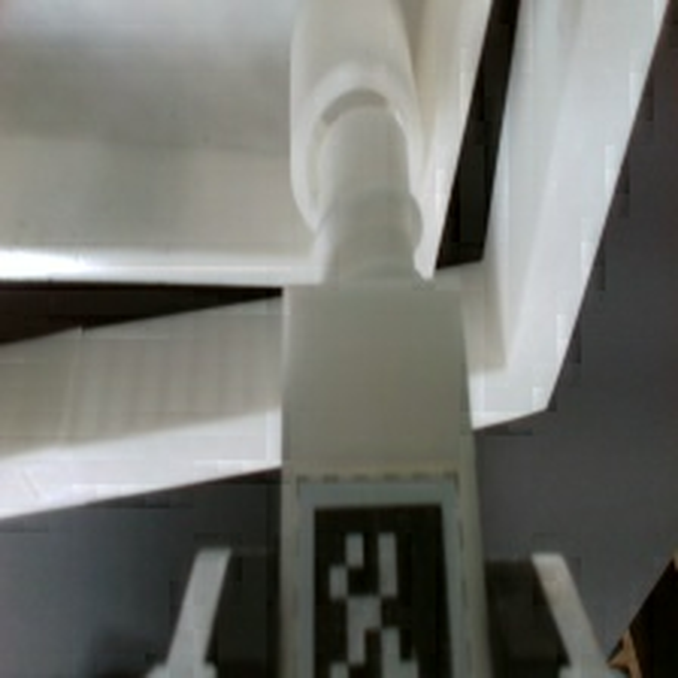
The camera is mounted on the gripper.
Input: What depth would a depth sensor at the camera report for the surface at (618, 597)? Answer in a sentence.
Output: In camera coordinates, the surface at (618, 597) has a depth of 357 mm.
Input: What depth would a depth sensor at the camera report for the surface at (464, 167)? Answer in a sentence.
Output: In camera coordinates, the surface at (464, 167) has a depth of 162 mm.
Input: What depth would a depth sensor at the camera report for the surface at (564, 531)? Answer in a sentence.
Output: In camera coordinates, the surface at (564, 531) has a depth of 295 mm.
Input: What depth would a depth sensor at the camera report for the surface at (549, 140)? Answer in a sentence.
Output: In camera coordinates, the surface at (549, 140) has a depth of 124 mm.
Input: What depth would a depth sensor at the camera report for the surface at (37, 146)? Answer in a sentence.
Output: In camera coordinates, the surface at (37, 146) has a depth of 134 mm.
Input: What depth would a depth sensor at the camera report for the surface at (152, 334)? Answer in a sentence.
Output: In camera coordinates, the surface at (152, 334) has a depth of 178 mm.
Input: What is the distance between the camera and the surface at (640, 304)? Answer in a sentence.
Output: The surface at (640, 304) lies at roughly 203 mm from the camera.
